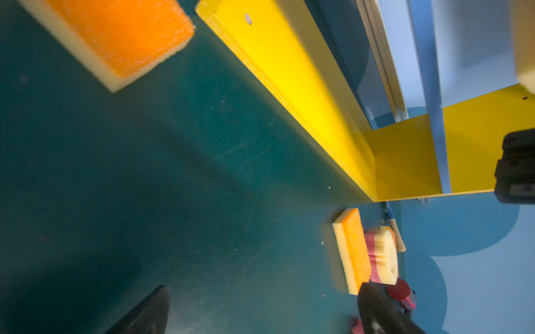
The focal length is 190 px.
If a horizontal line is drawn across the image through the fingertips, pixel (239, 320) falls below it.
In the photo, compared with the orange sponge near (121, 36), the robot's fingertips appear lower.
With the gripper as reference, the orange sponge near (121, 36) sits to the left.
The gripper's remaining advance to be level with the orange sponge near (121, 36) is 6.0 cm.
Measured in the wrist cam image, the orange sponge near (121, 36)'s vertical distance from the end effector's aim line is 10.9 cm up.
